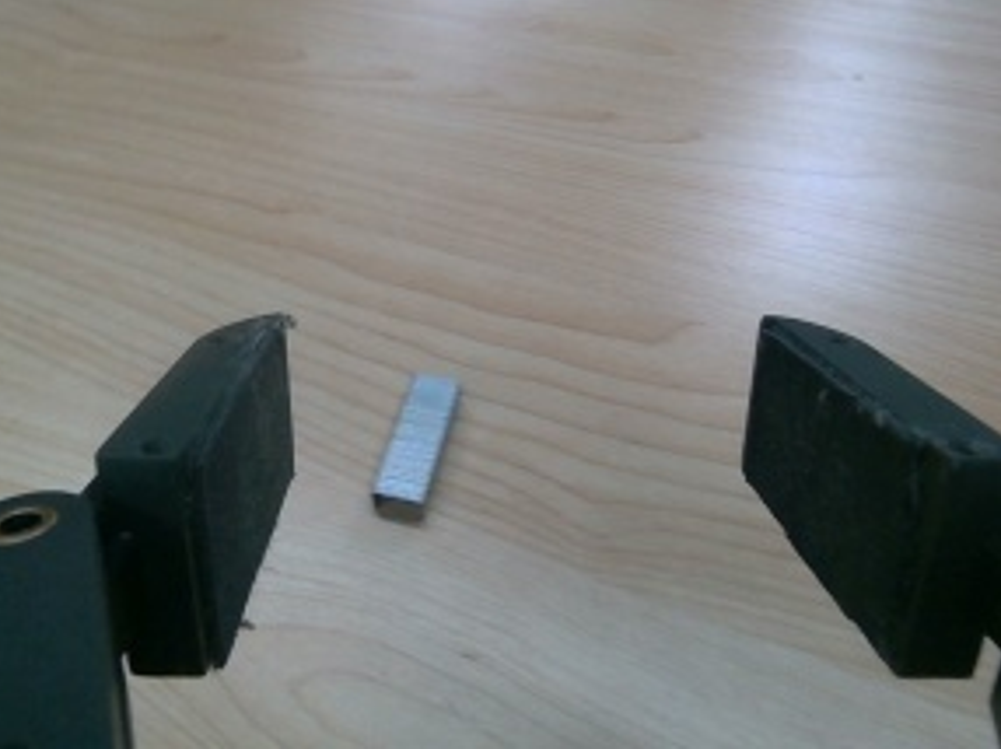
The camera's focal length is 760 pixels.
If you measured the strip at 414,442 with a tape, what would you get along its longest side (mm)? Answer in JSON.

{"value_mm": 38}

